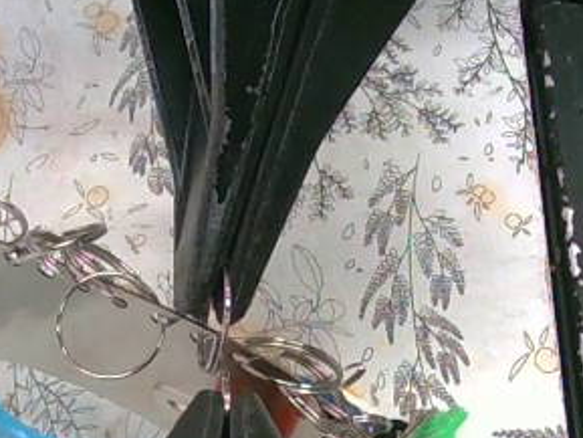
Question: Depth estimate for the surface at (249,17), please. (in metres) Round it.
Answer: Depth: 0.13 metres.

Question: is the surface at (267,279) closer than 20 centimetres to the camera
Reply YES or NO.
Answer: NO

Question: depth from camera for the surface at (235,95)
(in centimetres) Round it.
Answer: About 13 centimetres.

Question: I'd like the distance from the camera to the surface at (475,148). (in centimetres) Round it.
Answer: The depth is 30 centimetres.

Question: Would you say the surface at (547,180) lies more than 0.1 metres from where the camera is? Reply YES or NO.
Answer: YES

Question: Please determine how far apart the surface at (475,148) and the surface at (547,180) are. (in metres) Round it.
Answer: Roughly 0.03 metres in a straight line.

